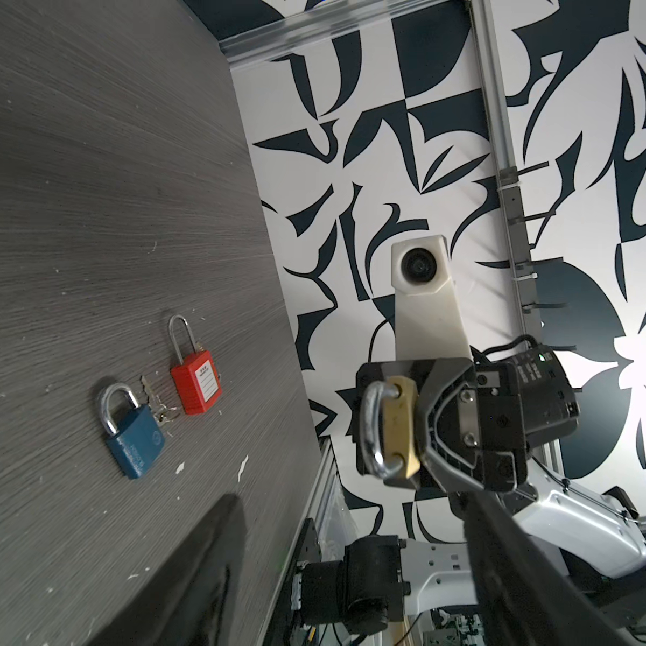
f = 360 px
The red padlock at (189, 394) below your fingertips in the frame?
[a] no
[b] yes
a
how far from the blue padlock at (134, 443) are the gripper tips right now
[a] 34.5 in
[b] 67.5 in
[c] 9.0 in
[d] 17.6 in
c
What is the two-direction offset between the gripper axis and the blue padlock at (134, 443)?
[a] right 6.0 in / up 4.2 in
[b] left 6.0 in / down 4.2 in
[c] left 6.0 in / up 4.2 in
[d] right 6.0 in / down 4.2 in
b
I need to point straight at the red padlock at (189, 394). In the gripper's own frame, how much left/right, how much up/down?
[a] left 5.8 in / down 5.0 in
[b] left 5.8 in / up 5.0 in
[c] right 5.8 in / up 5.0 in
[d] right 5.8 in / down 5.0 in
a
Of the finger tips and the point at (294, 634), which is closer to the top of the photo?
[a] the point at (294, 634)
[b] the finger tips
b
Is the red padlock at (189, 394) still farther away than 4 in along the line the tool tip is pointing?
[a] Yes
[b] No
a
